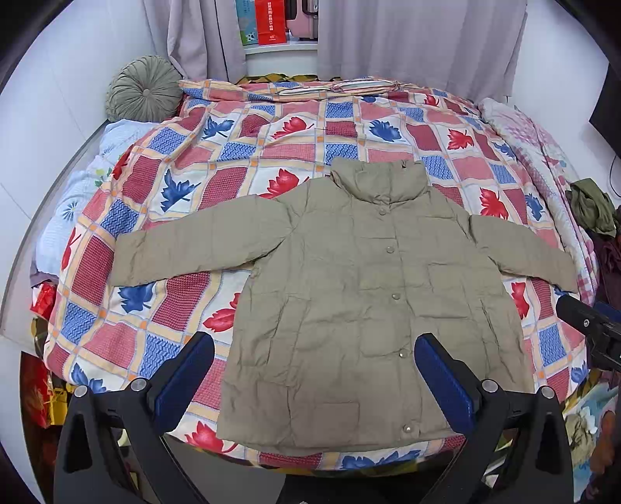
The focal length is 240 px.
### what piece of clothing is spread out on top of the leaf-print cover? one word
jacket

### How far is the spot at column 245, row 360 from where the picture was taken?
35.4 centimeters from the camera.

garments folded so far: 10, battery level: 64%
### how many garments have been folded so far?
10 garments

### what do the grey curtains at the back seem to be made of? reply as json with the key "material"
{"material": "fabric"}

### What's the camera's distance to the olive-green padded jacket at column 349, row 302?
Estimated at 39.1 centimeters.

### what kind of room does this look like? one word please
bedroom

